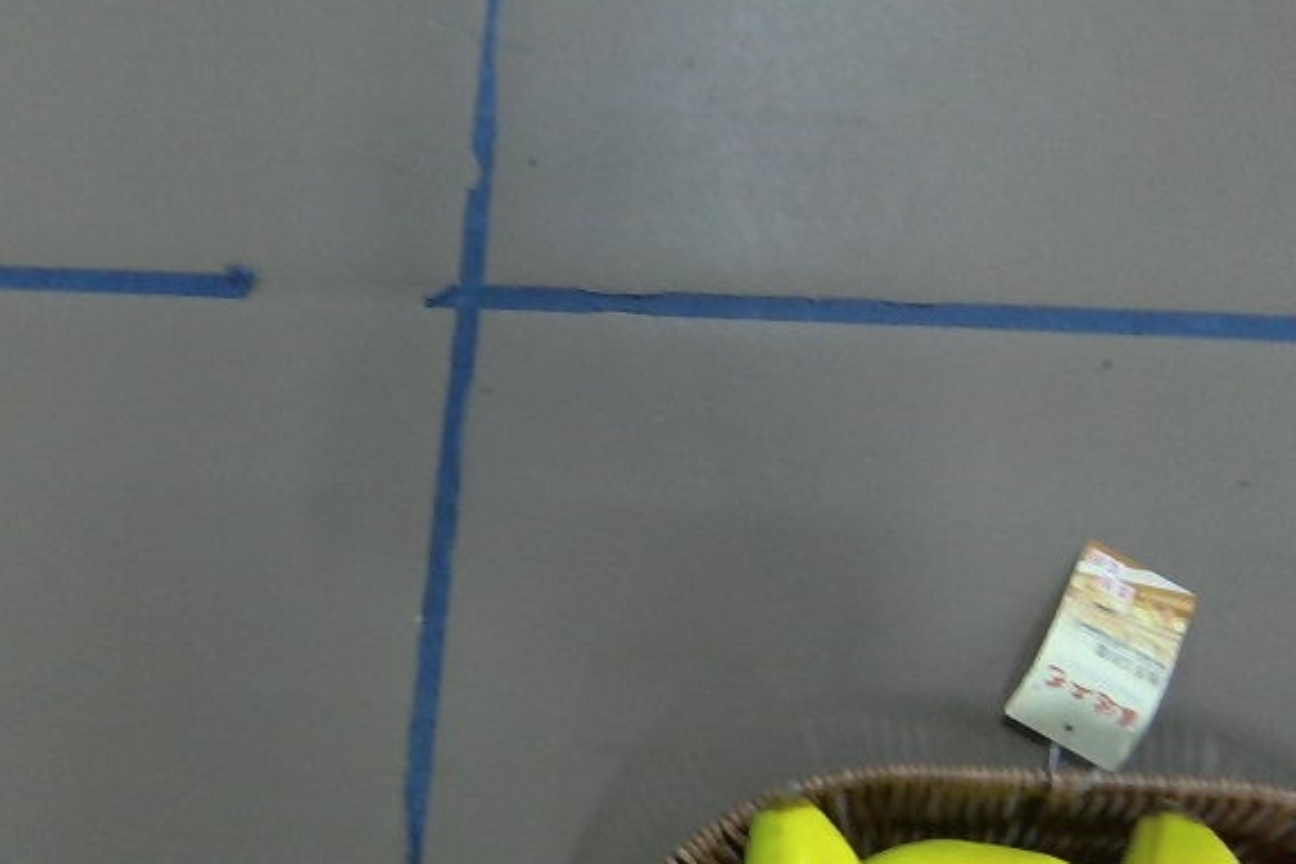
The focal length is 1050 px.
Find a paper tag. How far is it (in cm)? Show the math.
Pixel: (1093, 690)
Endpoints: (1062, 745), (1149, 571)
Span in pixels = √((1149 − 1062)² + (745 − 571)²) = 195 px
Actual span ≈ 7.1 cm
Distance from the camera = focal length × actual span ÷ span in pixels = 1050 × 7.1 ÷ 195 = 38.2 cm
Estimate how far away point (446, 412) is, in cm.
40.6
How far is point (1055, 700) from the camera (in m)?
0.364
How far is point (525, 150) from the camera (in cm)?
42.1
